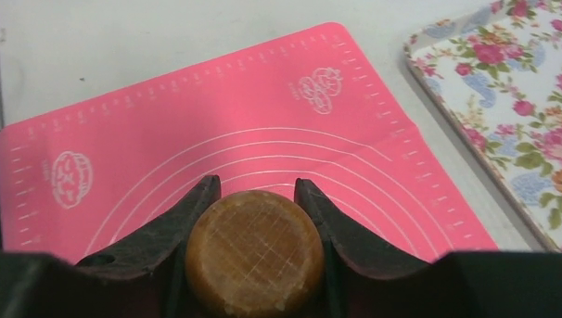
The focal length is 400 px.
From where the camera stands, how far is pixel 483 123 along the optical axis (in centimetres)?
31.3

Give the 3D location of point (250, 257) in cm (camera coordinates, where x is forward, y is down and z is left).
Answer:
(8.2, 2.0, 0.6)

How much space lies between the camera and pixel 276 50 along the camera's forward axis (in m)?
0.346

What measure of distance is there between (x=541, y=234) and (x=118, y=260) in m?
0.282

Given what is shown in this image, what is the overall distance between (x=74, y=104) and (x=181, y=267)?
284mm

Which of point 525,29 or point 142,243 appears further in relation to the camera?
point 525,29

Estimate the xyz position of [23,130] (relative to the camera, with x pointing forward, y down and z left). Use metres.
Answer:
(0.305, -0.022, 0.202)

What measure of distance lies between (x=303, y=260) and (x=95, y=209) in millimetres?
237

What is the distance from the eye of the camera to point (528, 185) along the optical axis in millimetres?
290

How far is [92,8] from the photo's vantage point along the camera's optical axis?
36.7 centimetres

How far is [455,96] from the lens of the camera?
12.76 inches

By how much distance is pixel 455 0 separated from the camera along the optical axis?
0.378m

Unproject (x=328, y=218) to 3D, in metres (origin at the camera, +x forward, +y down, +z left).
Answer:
(0.103, 0.015, -0.012)

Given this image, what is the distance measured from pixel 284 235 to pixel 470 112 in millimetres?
280

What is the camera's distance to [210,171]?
0.293 meters

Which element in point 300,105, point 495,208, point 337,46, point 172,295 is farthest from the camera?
point 337,46

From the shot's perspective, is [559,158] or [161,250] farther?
[559,158]

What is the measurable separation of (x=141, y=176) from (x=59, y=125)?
0.276 ft

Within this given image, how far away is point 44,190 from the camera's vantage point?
283mm

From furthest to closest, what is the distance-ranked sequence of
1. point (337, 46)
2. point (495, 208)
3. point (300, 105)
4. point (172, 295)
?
point (337, 46)
point (300, 105)
point (495, 208)
point (172, 295)

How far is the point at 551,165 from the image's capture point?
297 millimetres

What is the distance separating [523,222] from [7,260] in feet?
1.025

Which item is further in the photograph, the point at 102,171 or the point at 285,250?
the point at 102,171
